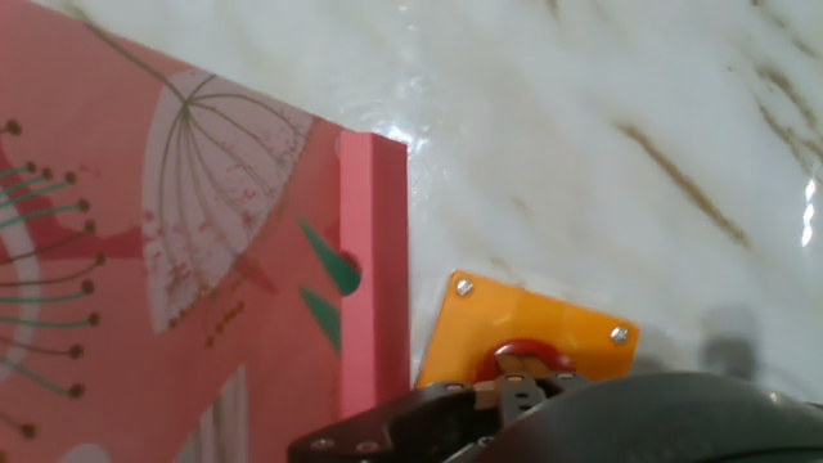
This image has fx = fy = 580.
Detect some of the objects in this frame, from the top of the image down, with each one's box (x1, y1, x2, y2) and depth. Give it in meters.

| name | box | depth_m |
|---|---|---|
| pink floral box | [0, 0, 343, 463] | 0.184 |
| orange square plate | [417, 271, 639, 387] | 0.233 |

